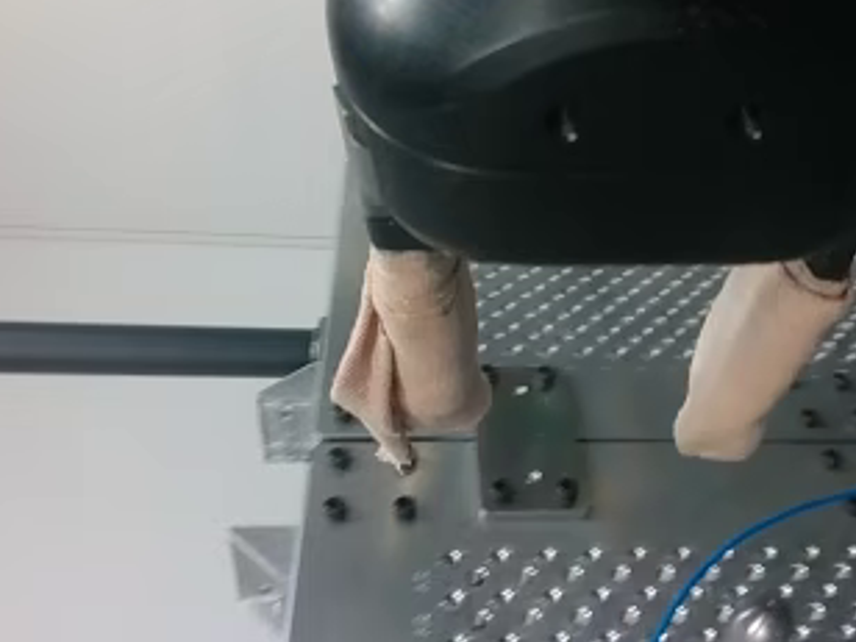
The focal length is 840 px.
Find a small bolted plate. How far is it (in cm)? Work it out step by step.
Location: (532, 459)
Opposite edges: (479, 443), (579, 443)
Apparent size = 579 - 479 = 100 px
True size: about 4.9 cm
Depth = focal length * true size / apparent size = 840 * 4.9 / 100 = 41.2 cm
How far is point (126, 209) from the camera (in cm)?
159.0
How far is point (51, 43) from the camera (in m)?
1.371
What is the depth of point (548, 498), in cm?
38.0
